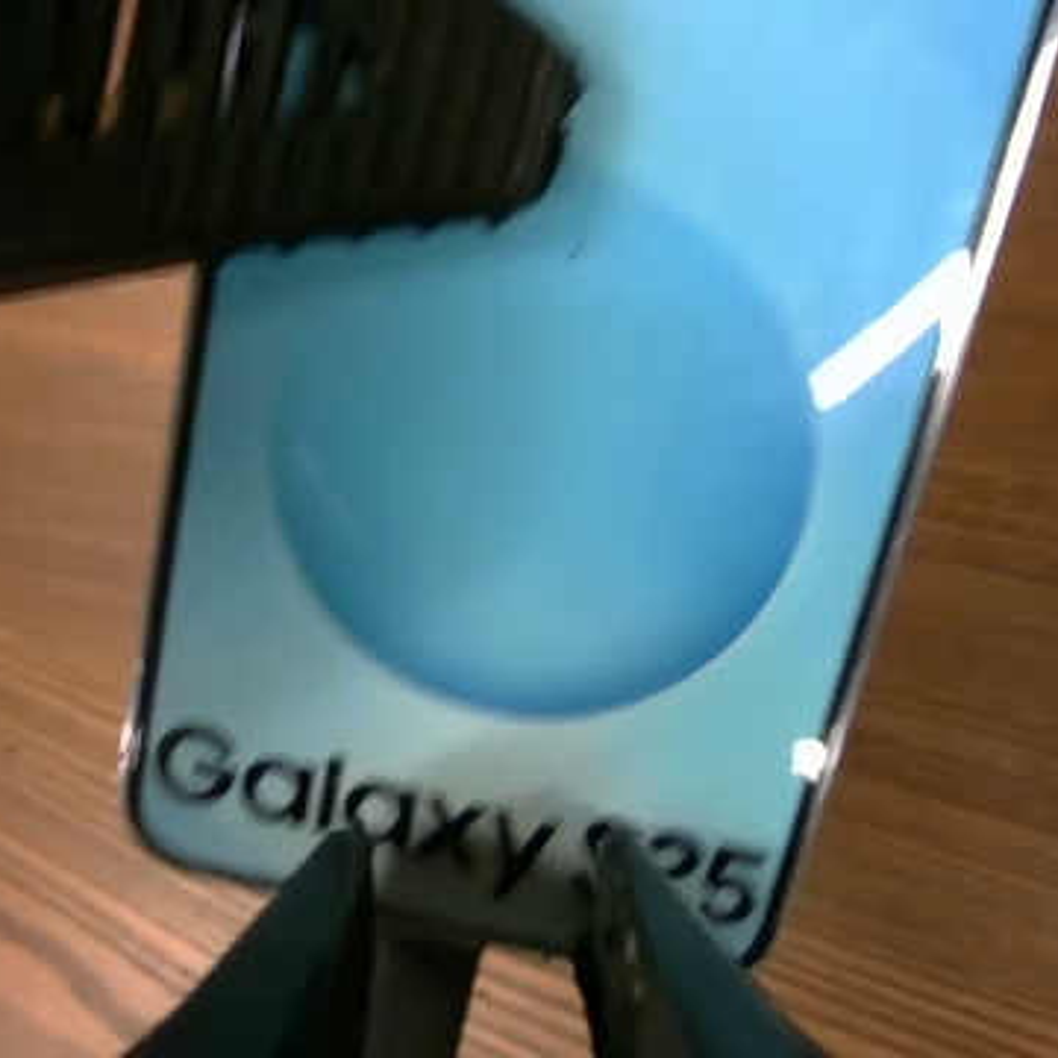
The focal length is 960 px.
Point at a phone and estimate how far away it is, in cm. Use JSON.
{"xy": [556, 436], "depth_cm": 8.9}
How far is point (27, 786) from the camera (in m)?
0.40
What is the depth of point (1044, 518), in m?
0.26
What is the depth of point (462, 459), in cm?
8.9
